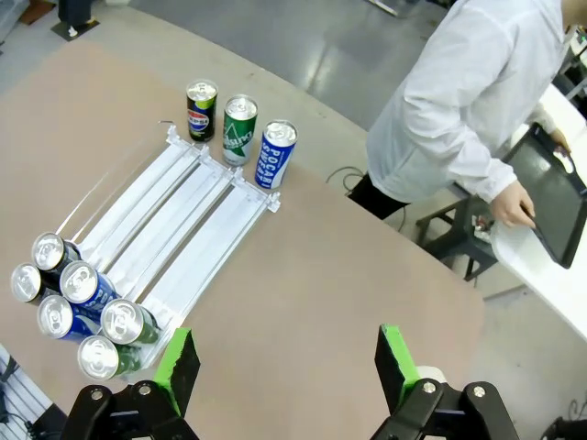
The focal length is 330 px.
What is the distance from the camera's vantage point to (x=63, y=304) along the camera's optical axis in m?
0.32

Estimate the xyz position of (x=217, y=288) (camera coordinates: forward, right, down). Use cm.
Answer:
(50.5, -12.0, 9.1)

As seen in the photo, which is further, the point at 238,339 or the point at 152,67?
the point at 152,67

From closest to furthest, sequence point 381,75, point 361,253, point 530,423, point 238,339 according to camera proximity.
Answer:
point 238,339
point 361,253
point 530,423
point 381,75

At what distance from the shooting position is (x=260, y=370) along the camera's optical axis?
47.2cm

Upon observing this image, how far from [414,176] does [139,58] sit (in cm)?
186.2

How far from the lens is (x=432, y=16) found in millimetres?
2730

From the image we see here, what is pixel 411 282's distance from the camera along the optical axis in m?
0.58

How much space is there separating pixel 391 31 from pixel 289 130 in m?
2.55

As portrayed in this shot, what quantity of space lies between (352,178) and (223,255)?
4.294 feet

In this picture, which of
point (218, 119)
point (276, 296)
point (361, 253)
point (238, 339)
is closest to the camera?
point (238, 339)

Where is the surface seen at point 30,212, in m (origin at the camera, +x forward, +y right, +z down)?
(0.474, -0.483, -0.032)

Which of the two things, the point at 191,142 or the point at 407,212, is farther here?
the point at 407,212

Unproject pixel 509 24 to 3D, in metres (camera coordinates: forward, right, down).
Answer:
(0.379, 0.342, -0.327)

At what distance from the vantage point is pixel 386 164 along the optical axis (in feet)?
2.51

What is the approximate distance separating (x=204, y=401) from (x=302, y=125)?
1.58m

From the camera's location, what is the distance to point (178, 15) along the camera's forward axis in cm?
195.5

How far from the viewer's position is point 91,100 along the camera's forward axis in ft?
1.91

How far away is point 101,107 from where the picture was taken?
1.903ft

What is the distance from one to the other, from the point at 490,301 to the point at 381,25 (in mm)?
2284

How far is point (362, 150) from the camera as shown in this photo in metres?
1.80

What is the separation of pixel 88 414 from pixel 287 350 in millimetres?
440

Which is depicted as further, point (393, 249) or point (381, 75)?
point (381, 75)
